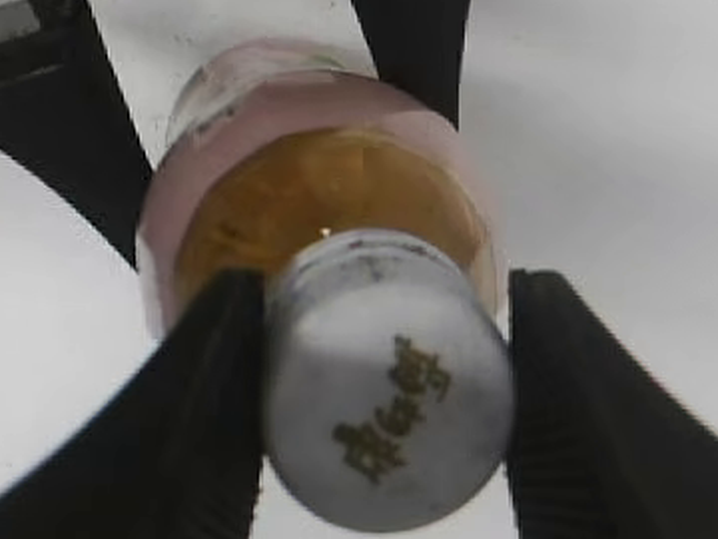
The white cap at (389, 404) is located 0.011 m from the end effector's fingertips.
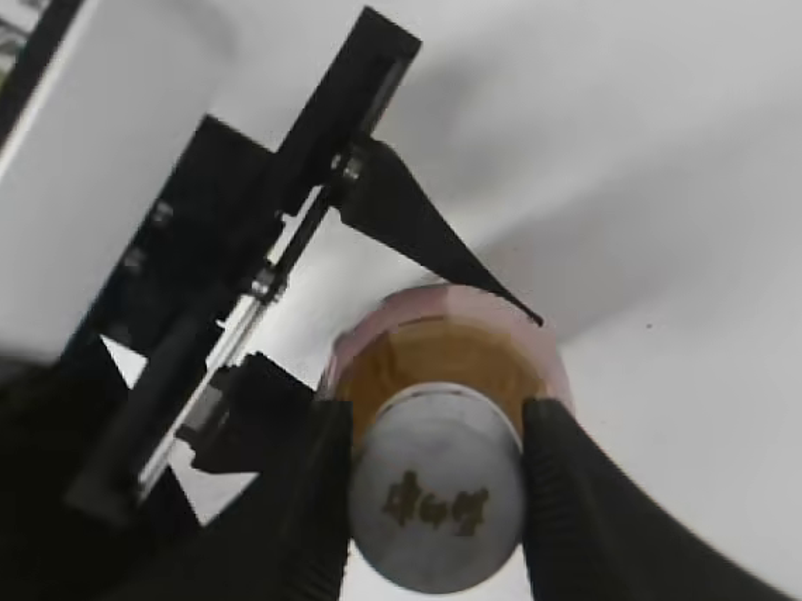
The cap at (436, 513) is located 0.013 m from the end effector's fingertips.
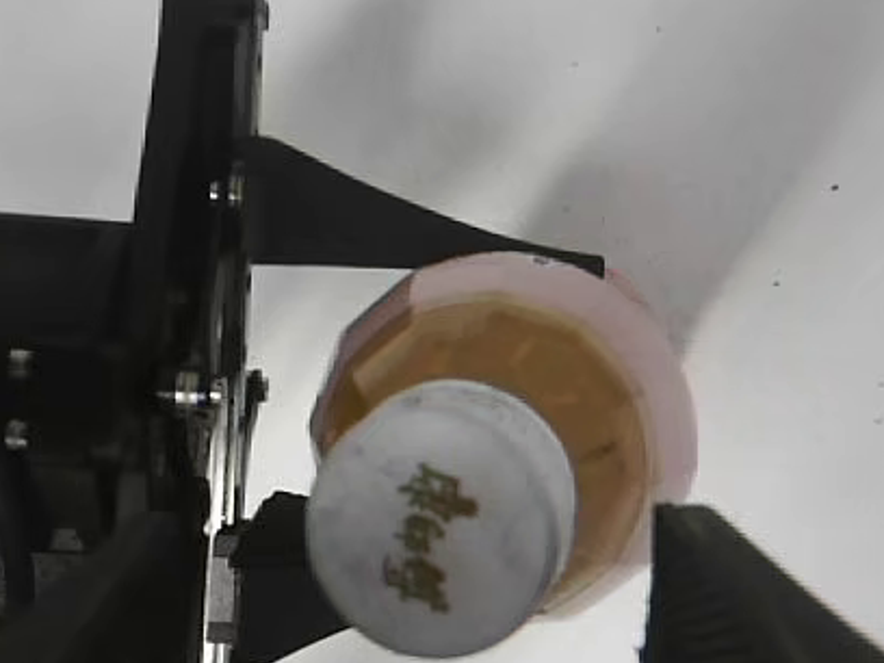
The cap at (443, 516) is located 0.009 m from the end effector's fingertips.
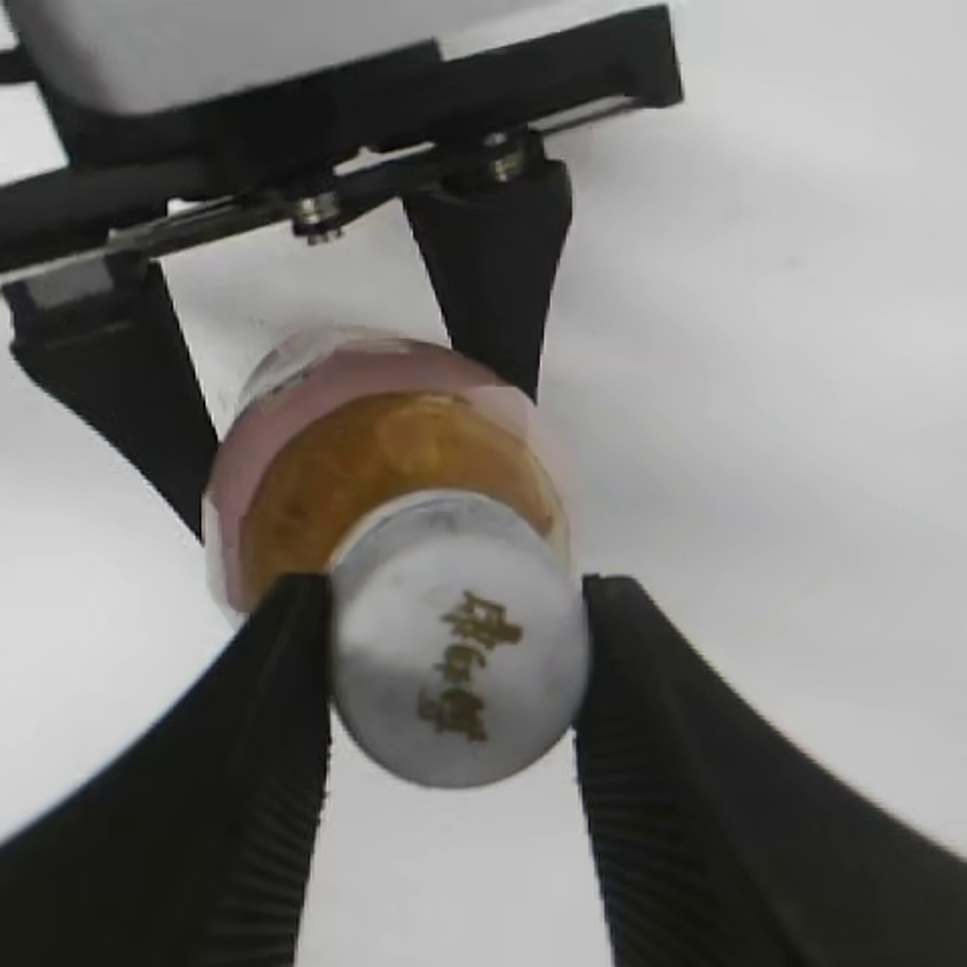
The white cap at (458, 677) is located 0.009 m from the end effector's fingertips.
